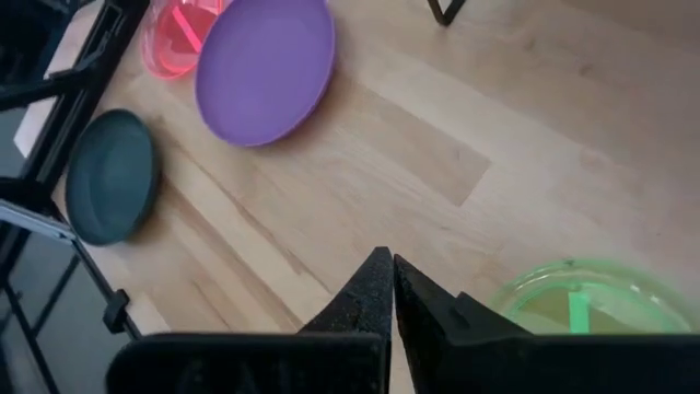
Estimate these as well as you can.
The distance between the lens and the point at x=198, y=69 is 0.43 m.
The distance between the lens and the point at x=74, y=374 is 0.52 m.
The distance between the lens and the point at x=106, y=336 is 0.50 m.
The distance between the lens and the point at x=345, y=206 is 0.36 m.
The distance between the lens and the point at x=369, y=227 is 0.34 m.
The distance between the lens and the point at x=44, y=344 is 0.56 m.
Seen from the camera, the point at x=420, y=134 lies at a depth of 0.33 m.
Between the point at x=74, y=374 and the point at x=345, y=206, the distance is 0.50 m.
